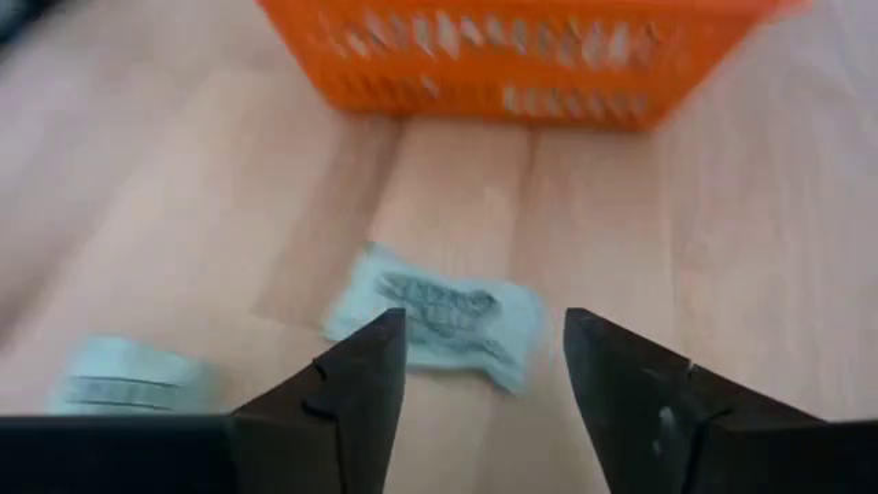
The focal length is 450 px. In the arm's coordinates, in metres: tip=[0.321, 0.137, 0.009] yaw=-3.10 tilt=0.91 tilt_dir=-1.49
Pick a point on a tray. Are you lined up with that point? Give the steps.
Tray: pixel (480, 66)
Spot straight below the gripper: (482, 350)
Gap right in the image ≈ 0.002 m
Gap up in the image ≈ 0.083 m
Image right, in the arm's axes = (cos(yaw), sin(yaw)) = (cos(-3.10), sin(-3.10)) = (-0.999, -0.042)
Image up, in the arm's axes = (-sin(yaw), cos(yaw)) = (0.042, -0.999)
Move = gap right · image right + gap up · image up = 0.002 · (-0.999, -0.042) + 0.083 · (0.042, -0.999) = (0.001, -0.083) m
Target = tip + move = (0.321, 0.137) + (0.001, -0.083) = (0.322, 0.054) m
Distance to move = √(0.001² + (-0.083)²) = 0.083 m
Lined up (within 0.02 m)? 0.083 ≥ 0.02, so no
